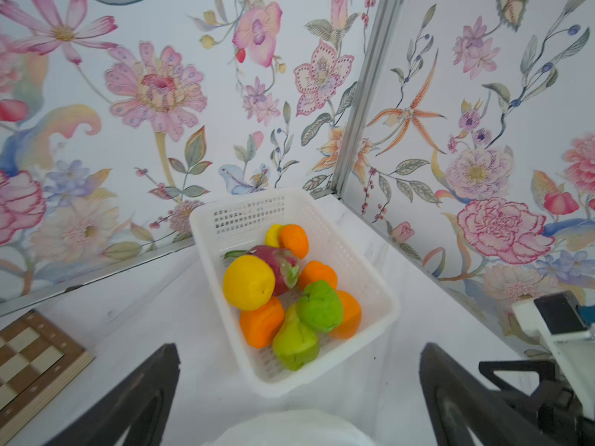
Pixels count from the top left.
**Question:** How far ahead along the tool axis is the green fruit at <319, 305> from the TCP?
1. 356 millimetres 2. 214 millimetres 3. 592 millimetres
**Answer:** 2. 214 millimetres

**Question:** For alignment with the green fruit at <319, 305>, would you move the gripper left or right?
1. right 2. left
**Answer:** 1. right

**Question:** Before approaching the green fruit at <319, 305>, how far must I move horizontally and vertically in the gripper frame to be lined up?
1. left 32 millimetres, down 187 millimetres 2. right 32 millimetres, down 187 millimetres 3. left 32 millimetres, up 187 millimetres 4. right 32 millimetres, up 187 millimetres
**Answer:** 2. right 32 millimetres, down 187 millimetres

